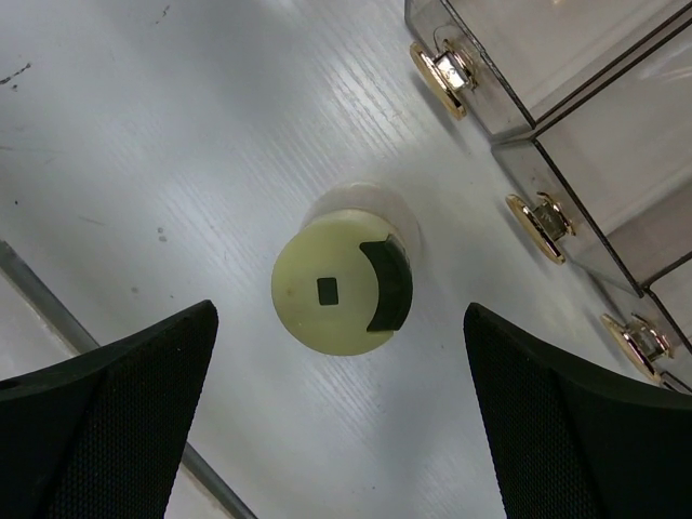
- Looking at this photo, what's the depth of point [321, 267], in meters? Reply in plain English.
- Along the camera's viewing axis, point [321, 267] is 0.138 meters out.
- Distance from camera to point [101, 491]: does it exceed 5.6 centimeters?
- yes
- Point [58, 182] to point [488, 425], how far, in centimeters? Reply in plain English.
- Point [488, 425] lies at a distance from point [58, 182] of about 26.6 centimeters.
